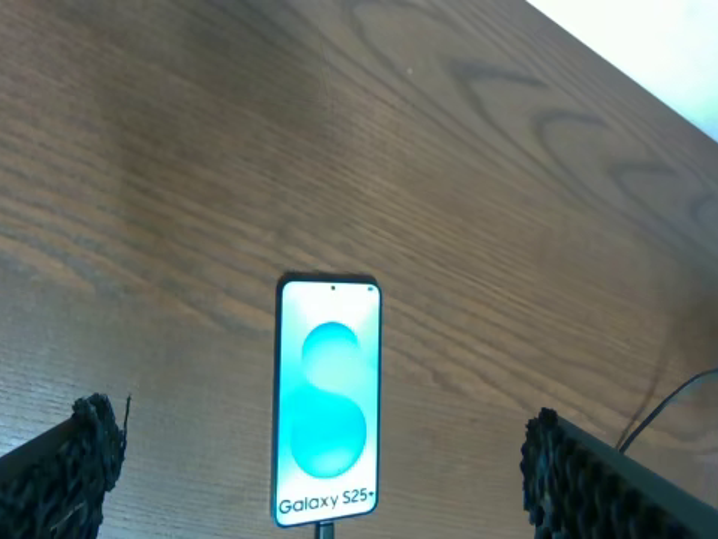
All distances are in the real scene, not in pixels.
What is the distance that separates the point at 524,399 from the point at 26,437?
0.358m

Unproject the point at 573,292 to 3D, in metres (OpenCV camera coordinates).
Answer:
(0.192, 0.021, 0.453)

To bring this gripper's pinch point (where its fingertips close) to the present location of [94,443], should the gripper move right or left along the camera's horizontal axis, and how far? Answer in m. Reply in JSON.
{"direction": "left", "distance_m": 0.043}

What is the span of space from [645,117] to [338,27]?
1.173ft

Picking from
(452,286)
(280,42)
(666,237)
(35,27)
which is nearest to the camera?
(35,27)

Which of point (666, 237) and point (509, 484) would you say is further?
point (666, 237)

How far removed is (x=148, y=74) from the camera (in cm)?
28.2

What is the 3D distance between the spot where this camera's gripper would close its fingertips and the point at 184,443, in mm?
220

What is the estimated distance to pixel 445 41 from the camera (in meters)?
0.396

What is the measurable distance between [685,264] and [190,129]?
522 millimetres

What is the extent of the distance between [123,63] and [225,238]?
11.8 centimetres

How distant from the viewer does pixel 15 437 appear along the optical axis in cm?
23.9

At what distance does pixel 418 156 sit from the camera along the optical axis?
37.6 cm

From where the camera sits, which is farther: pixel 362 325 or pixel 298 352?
pixel 362 325

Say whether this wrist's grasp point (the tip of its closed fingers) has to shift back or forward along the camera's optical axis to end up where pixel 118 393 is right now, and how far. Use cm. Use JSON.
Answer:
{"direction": "forward", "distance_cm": 17.0}

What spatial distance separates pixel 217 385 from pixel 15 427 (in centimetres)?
10.7

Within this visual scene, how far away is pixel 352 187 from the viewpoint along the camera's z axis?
346 millimetres

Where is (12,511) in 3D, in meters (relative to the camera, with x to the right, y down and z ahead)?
(-0.050, 0.035, 0.065)

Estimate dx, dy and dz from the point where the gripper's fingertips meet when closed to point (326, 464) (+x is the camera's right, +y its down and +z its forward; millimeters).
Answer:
(-13, 93, 220)

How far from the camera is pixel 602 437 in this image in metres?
0.460

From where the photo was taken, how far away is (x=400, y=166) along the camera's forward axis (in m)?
0.367

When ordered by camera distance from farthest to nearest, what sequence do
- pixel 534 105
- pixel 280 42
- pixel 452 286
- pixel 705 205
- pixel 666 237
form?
1. pixel 705 205
2. pixel 666 237
3. pixel 534 105
4. pixel 452 286
5. pixel 280 42

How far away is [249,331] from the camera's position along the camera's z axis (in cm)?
30.3

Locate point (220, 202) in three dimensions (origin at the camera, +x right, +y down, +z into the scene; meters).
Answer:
(-0.087, -0.042, 0.299)

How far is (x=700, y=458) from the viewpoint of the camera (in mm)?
533

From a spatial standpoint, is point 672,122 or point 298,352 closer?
point 298,352

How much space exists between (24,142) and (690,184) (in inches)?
24.57
